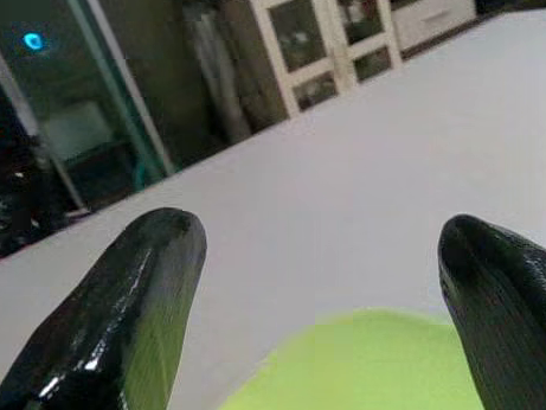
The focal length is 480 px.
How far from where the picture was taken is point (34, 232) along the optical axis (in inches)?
34.47

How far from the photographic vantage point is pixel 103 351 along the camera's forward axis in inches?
2.42

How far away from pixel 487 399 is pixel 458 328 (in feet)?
0.05

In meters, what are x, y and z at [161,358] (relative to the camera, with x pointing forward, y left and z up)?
(0.078, 0.018, -0.024)

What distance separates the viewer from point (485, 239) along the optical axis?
85 mm

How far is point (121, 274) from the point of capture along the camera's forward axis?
0.239ft

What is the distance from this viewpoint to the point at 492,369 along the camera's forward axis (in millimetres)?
80

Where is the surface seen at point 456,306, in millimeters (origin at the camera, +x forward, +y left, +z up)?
(95, -36, -20)

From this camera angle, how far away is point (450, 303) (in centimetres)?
9.9

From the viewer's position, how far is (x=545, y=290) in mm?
68

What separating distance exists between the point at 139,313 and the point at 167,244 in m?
0.02

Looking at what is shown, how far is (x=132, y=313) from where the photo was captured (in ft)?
0.22

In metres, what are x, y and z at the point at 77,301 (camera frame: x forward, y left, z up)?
(0.069, 0.028, -0.014)

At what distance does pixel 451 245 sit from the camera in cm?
9.7
